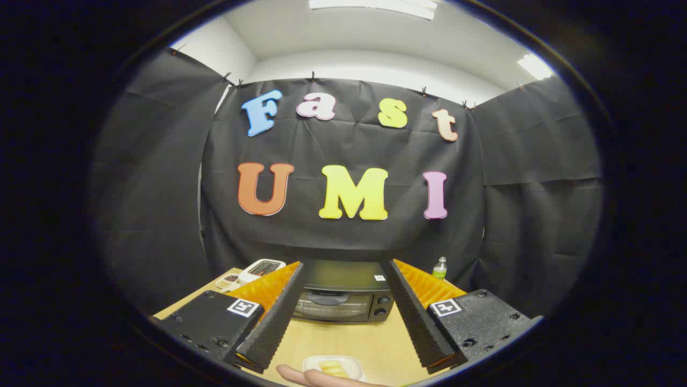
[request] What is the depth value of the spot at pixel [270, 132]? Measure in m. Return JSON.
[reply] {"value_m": 0.880}
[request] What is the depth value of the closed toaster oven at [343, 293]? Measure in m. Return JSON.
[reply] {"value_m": 0.397}
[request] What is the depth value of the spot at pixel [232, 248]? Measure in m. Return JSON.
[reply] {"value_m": 0.770}
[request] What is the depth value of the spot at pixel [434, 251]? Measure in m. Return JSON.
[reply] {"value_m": 0.857}
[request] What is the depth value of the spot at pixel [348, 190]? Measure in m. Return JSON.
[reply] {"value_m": 0.882}
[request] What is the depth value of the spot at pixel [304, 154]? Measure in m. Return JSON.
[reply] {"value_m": 0.889}
